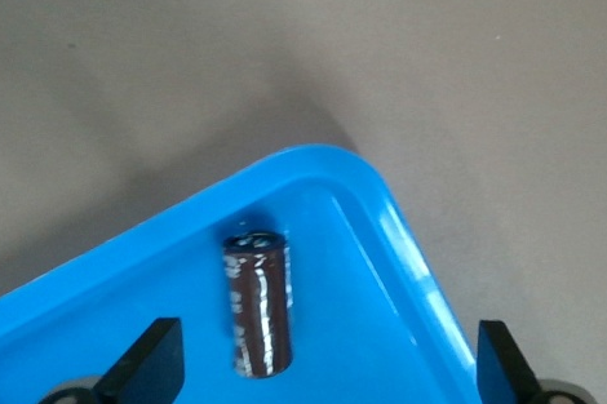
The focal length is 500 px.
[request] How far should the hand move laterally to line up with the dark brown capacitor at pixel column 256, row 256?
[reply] 35 millimeters left
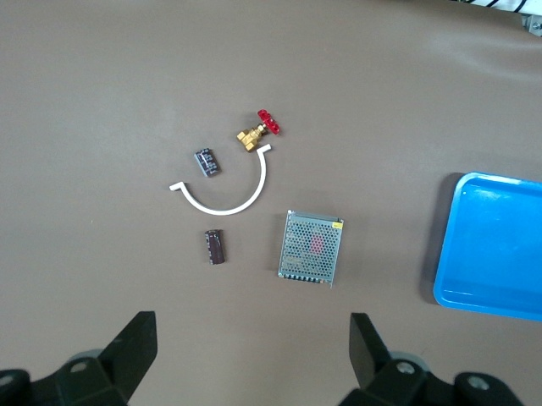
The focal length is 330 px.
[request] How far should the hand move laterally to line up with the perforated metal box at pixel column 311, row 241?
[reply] 78 millimeters right
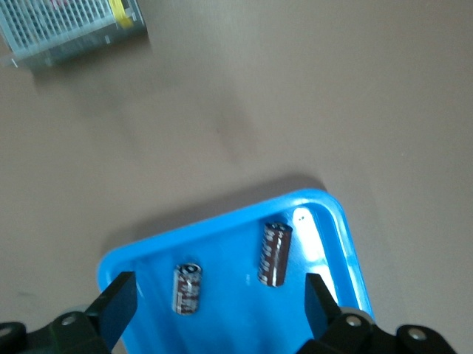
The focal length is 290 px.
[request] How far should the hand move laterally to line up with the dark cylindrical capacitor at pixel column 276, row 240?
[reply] 48 millimeters right
